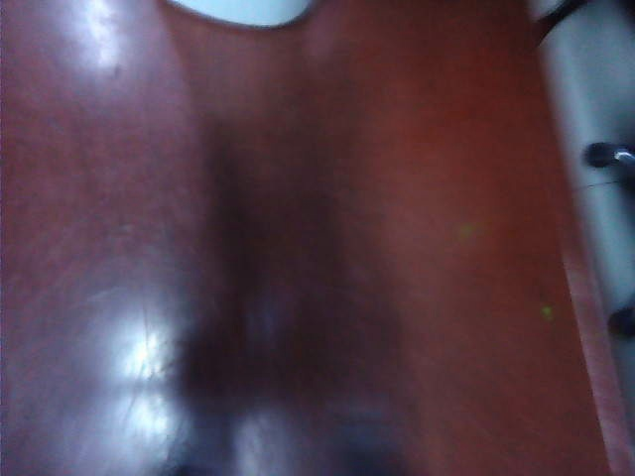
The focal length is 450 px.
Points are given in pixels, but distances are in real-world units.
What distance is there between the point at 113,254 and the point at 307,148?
0.10 metres

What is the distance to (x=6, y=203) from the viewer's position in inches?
7.47

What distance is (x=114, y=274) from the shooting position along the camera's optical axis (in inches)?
7.71

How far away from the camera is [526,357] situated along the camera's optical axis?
0.23 metres

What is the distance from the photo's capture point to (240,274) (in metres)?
0.21

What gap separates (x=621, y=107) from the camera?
1.13 meters

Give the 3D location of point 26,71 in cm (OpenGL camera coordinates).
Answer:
(-13.0, 7.3, -19.5)

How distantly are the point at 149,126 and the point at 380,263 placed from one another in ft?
0.41

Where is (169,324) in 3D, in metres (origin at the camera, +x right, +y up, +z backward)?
(-0.069, -0.038, -0.198)

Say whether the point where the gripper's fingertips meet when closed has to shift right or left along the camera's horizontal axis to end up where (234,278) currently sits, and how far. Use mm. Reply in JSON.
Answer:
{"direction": "left", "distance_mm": 33}

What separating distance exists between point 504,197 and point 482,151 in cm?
2.7

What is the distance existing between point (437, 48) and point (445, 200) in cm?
8.1

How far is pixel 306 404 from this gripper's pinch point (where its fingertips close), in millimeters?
118

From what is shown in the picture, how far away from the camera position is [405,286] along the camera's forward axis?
222 mm

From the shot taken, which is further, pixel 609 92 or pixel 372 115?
pixel 609 92

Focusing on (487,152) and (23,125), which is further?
(487,152)

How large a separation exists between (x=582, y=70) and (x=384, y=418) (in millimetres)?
1211

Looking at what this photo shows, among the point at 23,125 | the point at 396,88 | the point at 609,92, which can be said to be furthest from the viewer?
the point at 609,92

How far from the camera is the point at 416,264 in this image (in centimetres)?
22.4

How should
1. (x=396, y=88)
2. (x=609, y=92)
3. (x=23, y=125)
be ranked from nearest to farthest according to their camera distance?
(x=23, y=125) → (x=396, y=88) → (x=609, y=92)

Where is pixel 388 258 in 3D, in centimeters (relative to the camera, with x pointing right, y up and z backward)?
(3.1, -0.9, -22.1)

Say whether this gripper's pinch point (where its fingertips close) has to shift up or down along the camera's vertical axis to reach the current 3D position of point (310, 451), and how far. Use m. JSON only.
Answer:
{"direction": "down", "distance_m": 0.059}

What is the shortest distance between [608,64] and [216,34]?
1.25m

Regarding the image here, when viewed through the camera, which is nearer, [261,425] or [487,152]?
[261,425]

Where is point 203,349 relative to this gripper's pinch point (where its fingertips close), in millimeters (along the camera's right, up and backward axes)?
(-45, -11, -105)

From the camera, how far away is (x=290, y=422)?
205 mm

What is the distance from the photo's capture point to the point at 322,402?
0.21 meters
